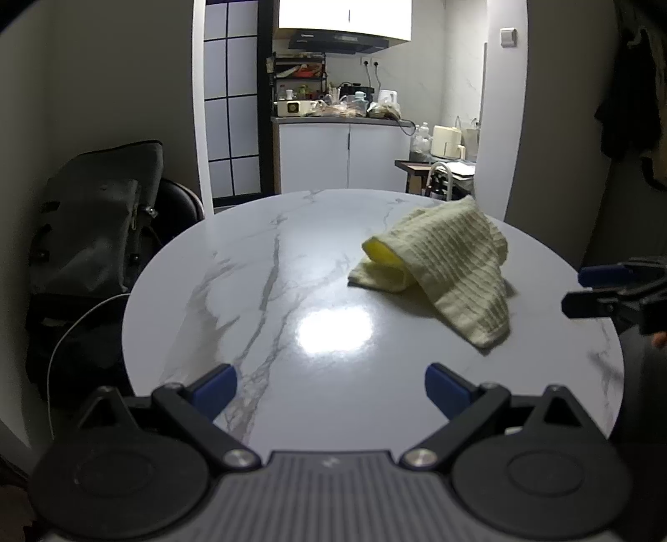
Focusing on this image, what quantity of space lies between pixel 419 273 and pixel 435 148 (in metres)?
2.247

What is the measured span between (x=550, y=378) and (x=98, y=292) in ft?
2.398

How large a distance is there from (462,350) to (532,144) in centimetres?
122.2

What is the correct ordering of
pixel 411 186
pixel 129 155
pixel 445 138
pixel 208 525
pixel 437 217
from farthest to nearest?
pixel 445 138, pixel 411 186, pixel 129 155, pixel 437 217, pixel 208 525

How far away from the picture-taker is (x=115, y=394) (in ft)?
0.250

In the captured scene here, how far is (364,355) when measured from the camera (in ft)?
0.715

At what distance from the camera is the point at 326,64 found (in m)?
1.956

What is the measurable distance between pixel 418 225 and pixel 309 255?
123 millimetres

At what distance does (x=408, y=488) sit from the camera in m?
0.049

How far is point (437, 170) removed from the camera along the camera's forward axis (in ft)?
4.447

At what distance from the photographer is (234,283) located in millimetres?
292

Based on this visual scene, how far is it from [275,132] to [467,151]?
4.753 ft

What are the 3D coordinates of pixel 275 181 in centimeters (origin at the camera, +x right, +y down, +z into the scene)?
(-43.7, -89.8, 229.7)

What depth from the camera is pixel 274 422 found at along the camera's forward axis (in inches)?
6.71

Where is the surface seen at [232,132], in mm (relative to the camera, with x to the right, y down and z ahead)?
(-799, -1324, 2168)

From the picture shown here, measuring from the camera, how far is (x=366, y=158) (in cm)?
205.2

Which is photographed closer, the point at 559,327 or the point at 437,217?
the point at 559,327

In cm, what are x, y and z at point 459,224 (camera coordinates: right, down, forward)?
(13.2, -7.2, 29.1)

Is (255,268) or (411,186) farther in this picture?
(411,186)

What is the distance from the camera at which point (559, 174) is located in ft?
3.475

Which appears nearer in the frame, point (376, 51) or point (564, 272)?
point (564, 272)

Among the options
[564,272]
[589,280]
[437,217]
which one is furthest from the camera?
[564,272]

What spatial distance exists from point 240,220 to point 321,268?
187 mm
